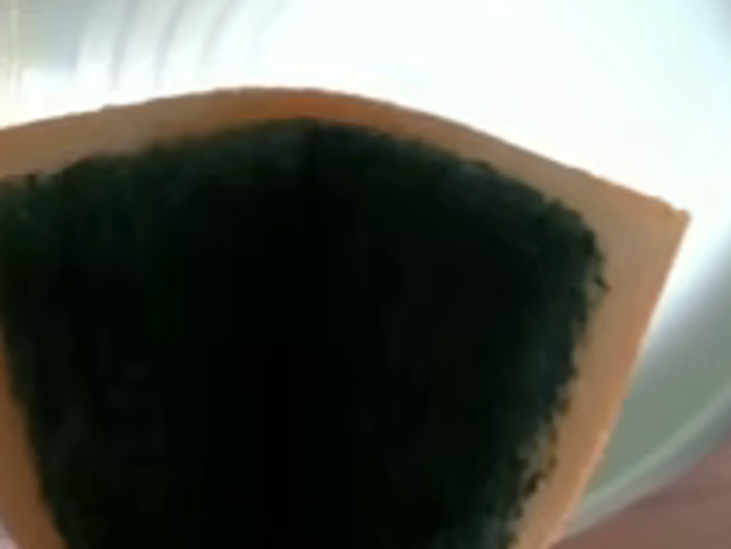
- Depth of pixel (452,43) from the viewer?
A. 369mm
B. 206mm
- B
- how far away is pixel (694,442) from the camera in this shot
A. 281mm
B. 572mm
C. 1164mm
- A
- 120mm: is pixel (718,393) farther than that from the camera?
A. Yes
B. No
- A
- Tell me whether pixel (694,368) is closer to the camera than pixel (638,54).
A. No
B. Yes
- A
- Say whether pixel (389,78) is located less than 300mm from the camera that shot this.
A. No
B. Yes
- B
